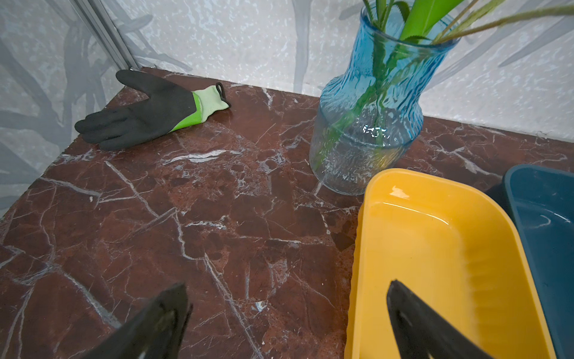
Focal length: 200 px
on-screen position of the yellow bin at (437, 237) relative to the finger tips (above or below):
Above
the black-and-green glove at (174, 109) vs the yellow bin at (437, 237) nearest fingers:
The yellow bin
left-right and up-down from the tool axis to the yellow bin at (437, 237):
209 mm to the right, then 105 mm down
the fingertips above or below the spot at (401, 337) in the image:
Above
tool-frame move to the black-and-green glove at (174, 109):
202 mm to the left, then 29 mm up, then 317 mm forward
